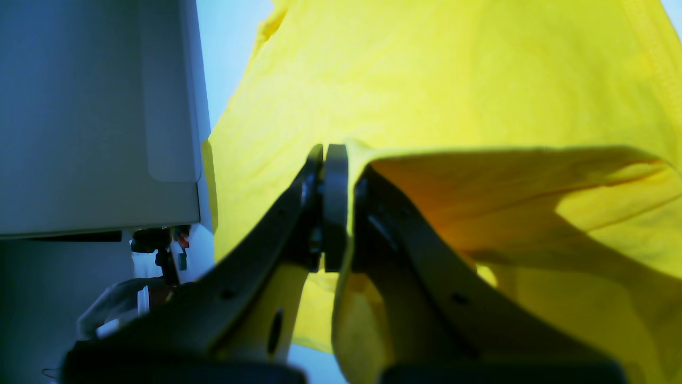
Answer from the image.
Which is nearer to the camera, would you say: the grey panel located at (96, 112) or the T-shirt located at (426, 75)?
The T-shirt
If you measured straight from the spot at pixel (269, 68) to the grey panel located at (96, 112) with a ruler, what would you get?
Roughly 19.3 inches
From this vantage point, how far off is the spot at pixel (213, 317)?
Roughly 2.1 inches
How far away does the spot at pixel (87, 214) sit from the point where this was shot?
Roughly 23.9 inches
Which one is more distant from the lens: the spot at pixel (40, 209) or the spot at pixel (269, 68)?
The spot at pixel (40, 209)
